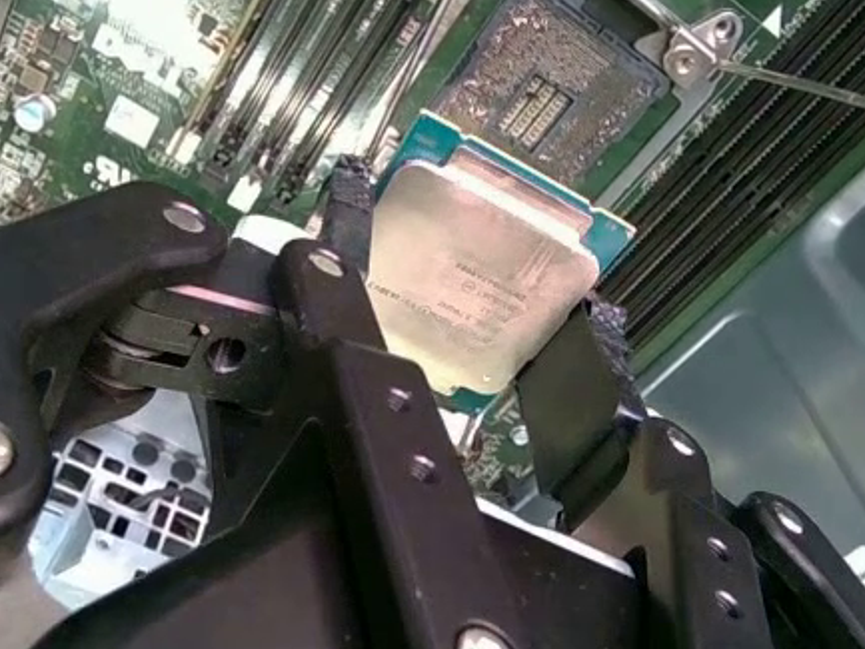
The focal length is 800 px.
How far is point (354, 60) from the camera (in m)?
0.217
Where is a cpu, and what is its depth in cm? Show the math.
Pixel: (486, 278)
Opposite edges: (371, 211), (557, 329)
Size in pixels = sqrt((557 - 371)**2 + (329 - 211)**2) = 220 px
Actual size ~ 4.3 cm
Depth = focal length * actual size / size in pixels = 800 * 4.3 / 220 = 15.6 cm
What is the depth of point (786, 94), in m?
0.219
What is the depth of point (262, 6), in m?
0.210
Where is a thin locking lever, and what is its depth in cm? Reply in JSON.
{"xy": [822, 92], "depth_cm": 21.8}
